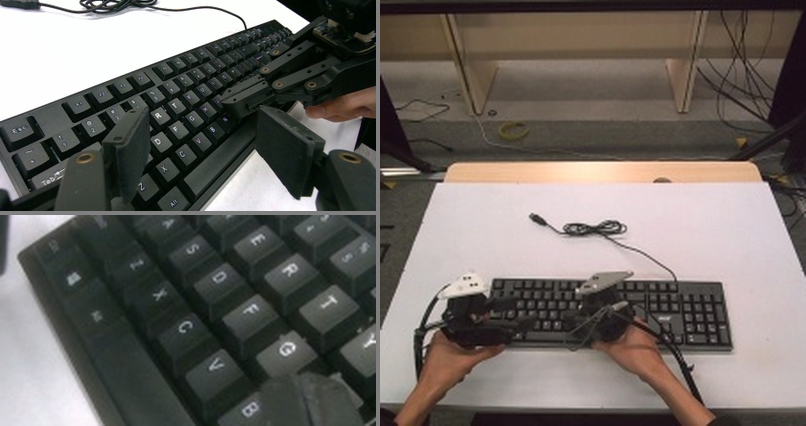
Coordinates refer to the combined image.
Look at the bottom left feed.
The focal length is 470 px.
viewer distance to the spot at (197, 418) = 5.2 inches.
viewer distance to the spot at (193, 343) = 5.6 inches.
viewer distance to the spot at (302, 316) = 5.3 inches.
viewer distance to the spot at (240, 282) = 5.9 inches.
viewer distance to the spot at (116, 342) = 6.1 inches.
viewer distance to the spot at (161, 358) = 5.9 inches.
